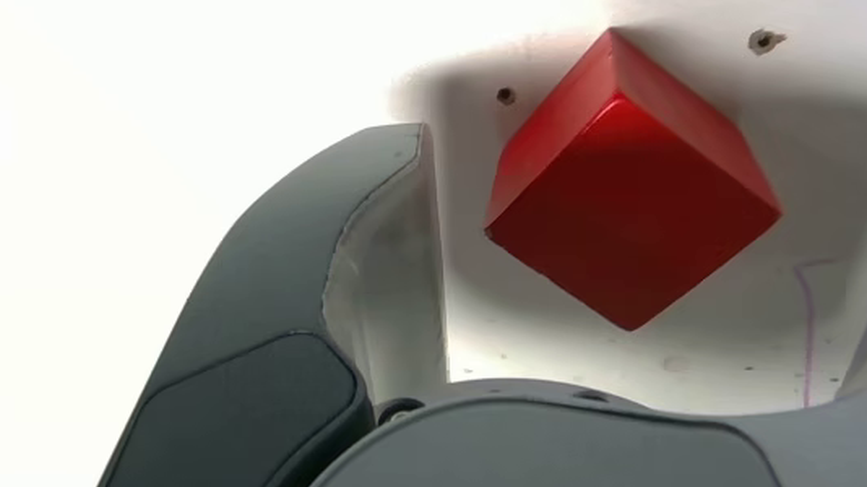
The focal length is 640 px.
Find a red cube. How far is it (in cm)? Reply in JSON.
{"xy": [630, 189], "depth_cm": 11.7}
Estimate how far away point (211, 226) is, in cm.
19.7
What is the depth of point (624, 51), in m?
0.135
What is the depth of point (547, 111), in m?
0.145
